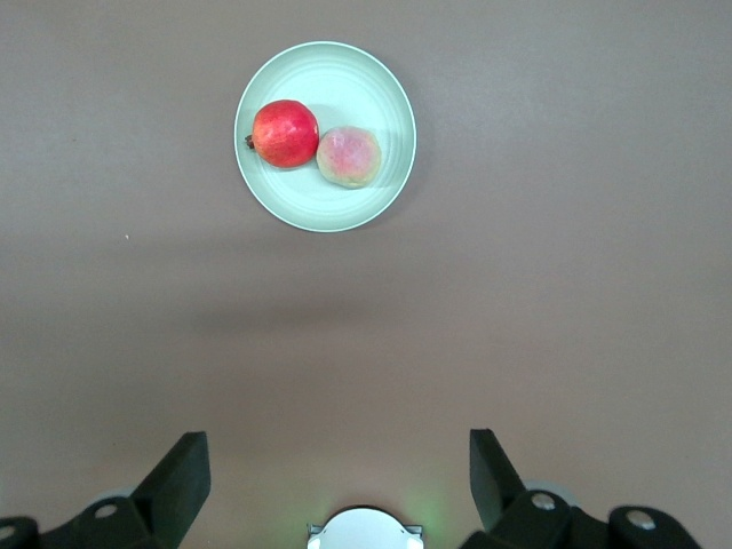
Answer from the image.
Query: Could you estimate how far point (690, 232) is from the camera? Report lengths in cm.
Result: 56.1 centimeters, roughly.
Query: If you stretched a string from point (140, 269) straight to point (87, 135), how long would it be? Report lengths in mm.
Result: Roughly 188 millimeters in a straight line.
